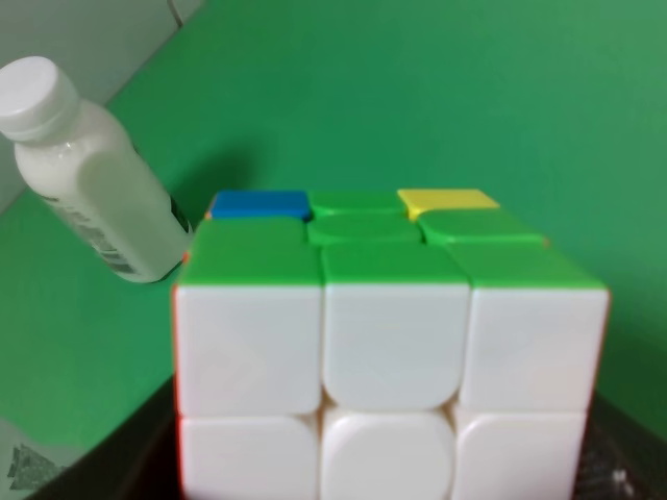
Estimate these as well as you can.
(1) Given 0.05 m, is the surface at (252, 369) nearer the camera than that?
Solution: no
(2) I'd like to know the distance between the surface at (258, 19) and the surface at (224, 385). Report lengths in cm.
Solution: 50.0 cm
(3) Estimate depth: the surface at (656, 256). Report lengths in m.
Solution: 0.359 m
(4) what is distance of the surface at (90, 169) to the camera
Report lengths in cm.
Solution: 31.7 cm
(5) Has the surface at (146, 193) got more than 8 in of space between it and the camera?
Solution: yes
